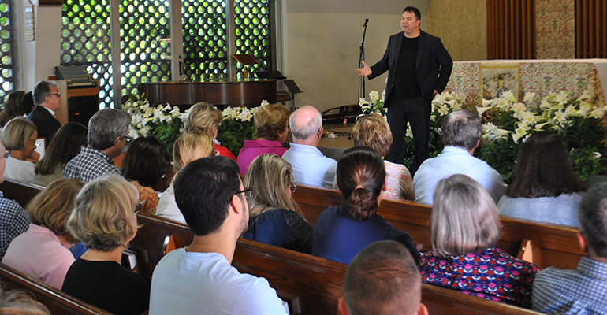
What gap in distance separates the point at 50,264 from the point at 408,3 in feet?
32.5

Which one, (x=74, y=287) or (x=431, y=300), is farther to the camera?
(x=74, y=287)

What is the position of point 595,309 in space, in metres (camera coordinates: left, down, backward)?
(-0.71, 0.37, -1.27)

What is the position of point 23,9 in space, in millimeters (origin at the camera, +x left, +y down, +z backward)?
(3551, -1873, -6656)

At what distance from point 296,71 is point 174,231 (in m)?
7.63

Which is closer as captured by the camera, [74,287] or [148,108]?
[74,287]

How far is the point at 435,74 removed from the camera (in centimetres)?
434

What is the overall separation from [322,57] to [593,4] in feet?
14.6

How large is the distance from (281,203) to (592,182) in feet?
6.98

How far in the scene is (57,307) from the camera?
1.48 m

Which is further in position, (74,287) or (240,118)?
(240,118)

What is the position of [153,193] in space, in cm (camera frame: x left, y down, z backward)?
(76, 18, -267)

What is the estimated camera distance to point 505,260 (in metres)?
1.51

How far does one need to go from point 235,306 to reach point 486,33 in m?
9.14

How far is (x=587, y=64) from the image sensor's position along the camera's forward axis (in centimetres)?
481

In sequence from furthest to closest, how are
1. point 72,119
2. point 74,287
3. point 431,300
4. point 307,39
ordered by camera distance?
point 307,39, point 72,119, point 74,287, point 431,300

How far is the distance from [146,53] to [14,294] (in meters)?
7.58

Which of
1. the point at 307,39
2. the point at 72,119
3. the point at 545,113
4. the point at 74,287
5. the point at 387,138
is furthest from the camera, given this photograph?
the point at 307,39

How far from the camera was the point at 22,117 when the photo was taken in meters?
3.64

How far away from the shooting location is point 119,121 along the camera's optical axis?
3086mm

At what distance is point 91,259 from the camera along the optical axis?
1.69 metres

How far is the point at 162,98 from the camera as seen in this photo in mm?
6562

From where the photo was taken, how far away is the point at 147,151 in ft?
9.03
